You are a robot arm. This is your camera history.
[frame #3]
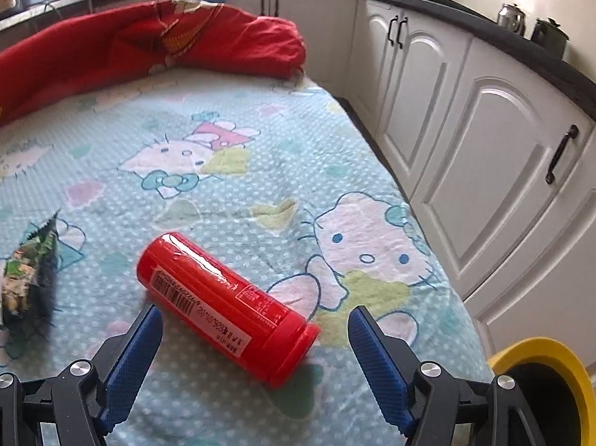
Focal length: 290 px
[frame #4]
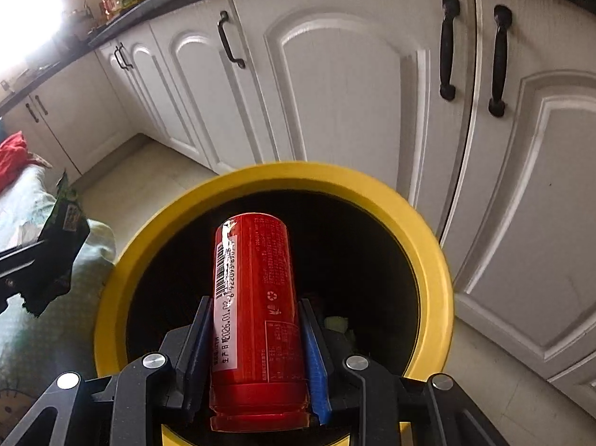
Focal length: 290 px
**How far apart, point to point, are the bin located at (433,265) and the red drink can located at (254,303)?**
roughly 136 mm

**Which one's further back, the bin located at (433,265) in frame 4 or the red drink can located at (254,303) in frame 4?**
I think the bin.

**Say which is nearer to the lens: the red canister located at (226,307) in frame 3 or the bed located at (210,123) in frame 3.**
The red canister, I think.

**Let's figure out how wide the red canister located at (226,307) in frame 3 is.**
Best guess: 33 mm.

